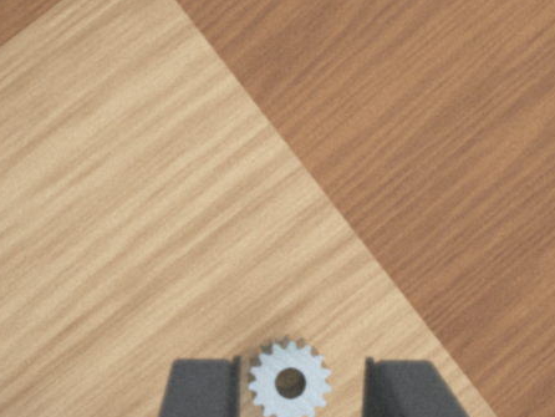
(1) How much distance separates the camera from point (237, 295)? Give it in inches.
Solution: Estimated at 8.3 inches.
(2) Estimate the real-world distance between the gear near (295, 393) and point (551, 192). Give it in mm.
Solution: It's about 122 millimetres.
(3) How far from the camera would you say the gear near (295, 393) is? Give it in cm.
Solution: It's roughly 20.1 centimetres from the lens.
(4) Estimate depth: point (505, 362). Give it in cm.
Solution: 21.9 centimetres from the camera.
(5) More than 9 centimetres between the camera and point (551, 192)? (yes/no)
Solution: yes
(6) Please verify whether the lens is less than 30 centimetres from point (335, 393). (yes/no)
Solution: yes
